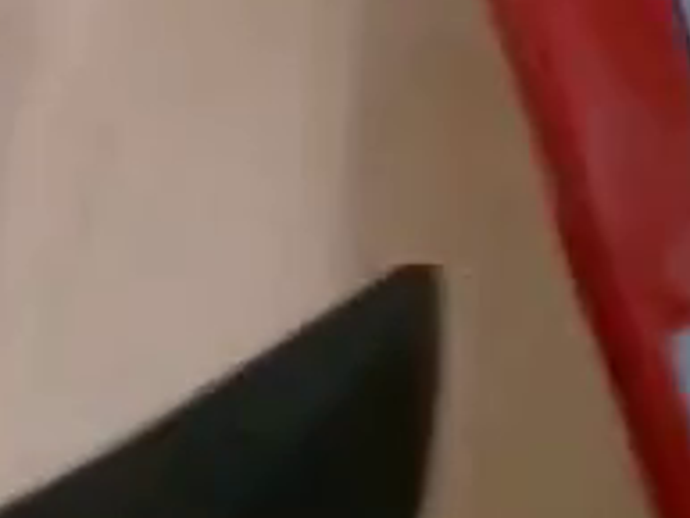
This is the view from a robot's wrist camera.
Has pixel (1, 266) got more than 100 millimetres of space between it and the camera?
yes
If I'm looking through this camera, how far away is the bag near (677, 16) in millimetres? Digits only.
79
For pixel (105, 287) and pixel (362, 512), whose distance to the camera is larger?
pixel (105, 287)
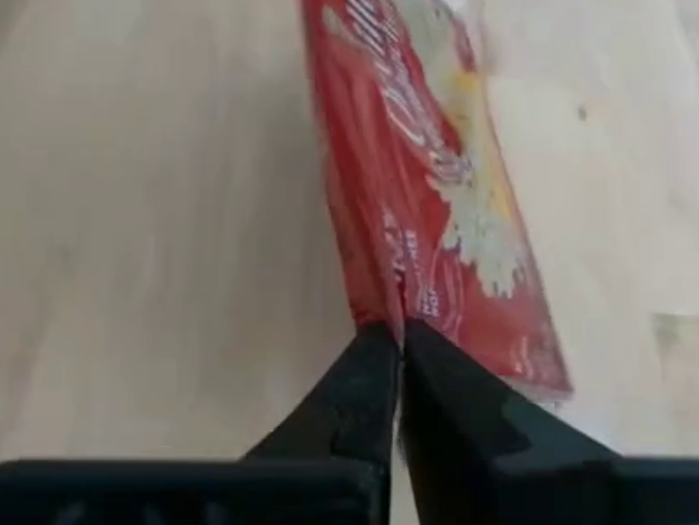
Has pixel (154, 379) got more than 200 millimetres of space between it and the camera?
no
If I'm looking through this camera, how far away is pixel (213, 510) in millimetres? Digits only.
36
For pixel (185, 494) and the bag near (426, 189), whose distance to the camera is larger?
bag near (426, 189)
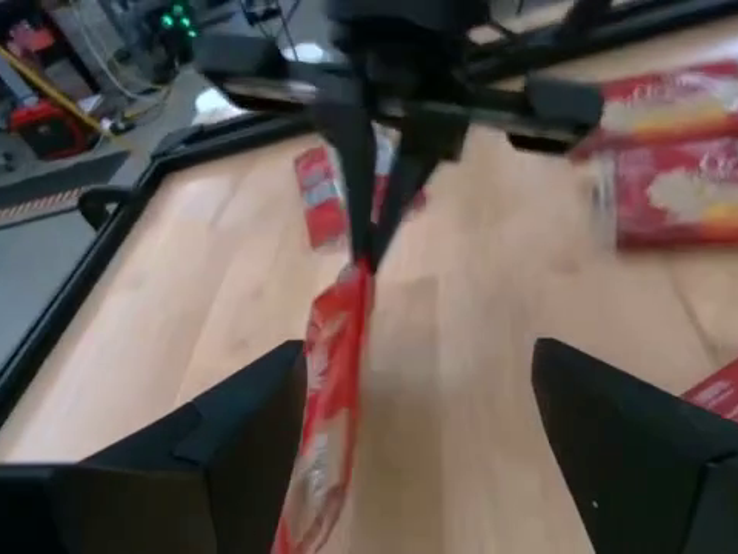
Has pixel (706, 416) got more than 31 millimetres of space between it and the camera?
yes
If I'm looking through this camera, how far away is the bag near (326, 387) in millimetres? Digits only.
196
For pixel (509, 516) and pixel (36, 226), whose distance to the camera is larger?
pixel (36, 226)
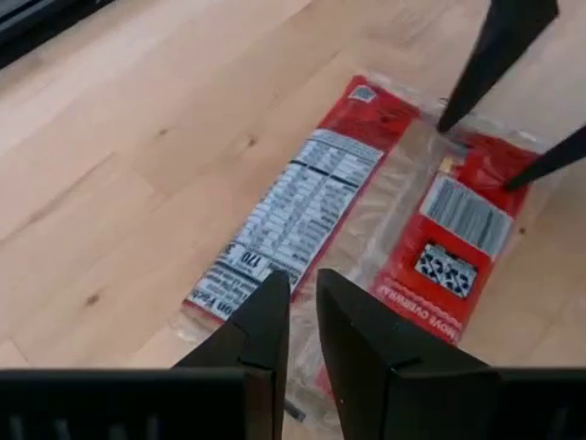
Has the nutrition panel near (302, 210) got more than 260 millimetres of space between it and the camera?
no
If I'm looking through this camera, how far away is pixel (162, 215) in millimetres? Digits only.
196
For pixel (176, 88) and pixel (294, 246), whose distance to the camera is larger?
pixel (176, 88)
